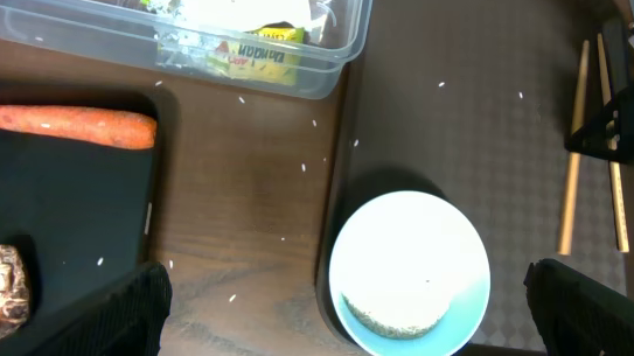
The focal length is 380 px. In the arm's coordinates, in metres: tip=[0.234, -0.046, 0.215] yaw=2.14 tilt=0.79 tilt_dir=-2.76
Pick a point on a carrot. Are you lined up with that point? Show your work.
Carrot: at (64, 126)
Where the gripper would land if it went straight down: (295, 272)
Offset right in the image ≈ -0.181 m
Offset up in the image ≈ 0.103 m
Image right, in the arm's axes = (cos(yaw), sin(yaw)) = (cos(2.14), sin(2.14)) = (-0.539, 0.842)
Image up, in the arm's axes = (-sin(yaw), cos(yaw)) = (-0.842, -0.539)
Move = offset right × image right + offset up × image up = -0.181 × (-0.539, 0.842) + 0.103 × (-0.842, -0.539) = (0.011, -0.208) m
New position = tip + move = (0.234, -0.046) + (0.011, -0.208) = (0.245, -0.254) m
Length of the move = √(0.011² + (-0.208)²) = 0.208 m
Lined up (within 0.02 m)? 0.208 ≥ 0.02, so no
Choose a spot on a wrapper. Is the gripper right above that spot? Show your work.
Wrapper: at (252, 53)
Where the gripper would land if it went straight down: (295, 272)
Offset right in the image ≈ -0.044 m
Offset up in the image ≈ 0.152 m
Image right, in the arm's axes = (cos(yaw), sin(yaw)) = (cos(2.14), sin(2.14)) = (-0.539, 0.842)
Image up, in the arm's axes = (-sin(yaw), cos(yaw)) = (-0.842, -0.539)
Move = offset right × image right + offset up × image up = -0.044 × (-0.539, 0.842) + 0.152 × (-0.842, -0.539) = (-0.104, -0.119) m
New position = tip + move = (0.234, -0.046) + (-0.104, -0.119) = (0.130, -0.165) m
Length of the move = √((-0.104)² + (-0.119)²) = 0.158 m
Lined up (within 0.02 m)? 0.158 ≥ 0.02, so no
